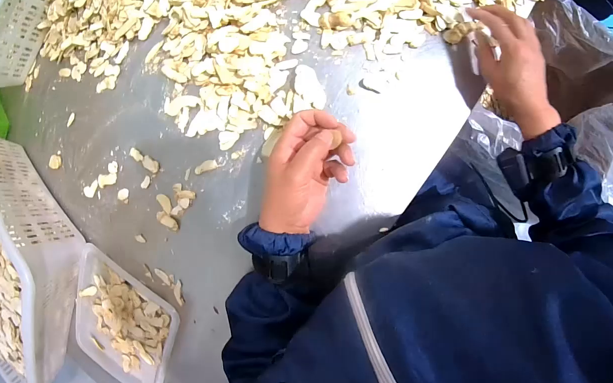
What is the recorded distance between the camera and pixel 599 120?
391 mm

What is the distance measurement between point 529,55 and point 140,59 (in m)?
0.525

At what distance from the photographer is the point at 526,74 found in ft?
0.856

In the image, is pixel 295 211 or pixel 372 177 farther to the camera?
pixel 372 177

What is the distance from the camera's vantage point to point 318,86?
36.9 centimetres

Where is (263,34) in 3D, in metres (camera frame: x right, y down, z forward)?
(-0.060, -0.199, 0.357)

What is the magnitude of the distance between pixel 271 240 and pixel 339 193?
0.109m

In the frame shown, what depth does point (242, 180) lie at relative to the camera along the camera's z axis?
0.395m

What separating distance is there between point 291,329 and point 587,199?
37.6 centimetres

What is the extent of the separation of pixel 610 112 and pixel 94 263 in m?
1.001

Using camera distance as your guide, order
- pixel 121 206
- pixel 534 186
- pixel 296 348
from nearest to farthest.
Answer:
pixel 296 348 < pixel 534 186 < pixel 121 206

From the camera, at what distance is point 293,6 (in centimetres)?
36.1

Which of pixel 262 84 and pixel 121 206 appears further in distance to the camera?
pixel 121 206

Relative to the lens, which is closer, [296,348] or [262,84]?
[296,348]

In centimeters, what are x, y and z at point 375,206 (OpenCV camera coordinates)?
(8.6, 1.9, 37.9)

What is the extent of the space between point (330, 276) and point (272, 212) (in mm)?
100

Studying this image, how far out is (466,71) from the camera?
353mm

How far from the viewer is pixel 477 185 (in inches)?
16.49

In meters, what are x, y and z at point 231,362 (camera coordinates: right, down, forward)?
(-0.101, 0.215, 0.338)

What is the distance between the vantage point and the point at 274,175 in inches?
12.42

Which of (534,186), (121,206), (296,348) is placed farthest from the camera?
(121,206)

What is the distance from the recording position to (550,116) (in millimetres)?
270

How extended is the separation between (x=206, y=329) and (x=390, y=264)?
32.1 cm
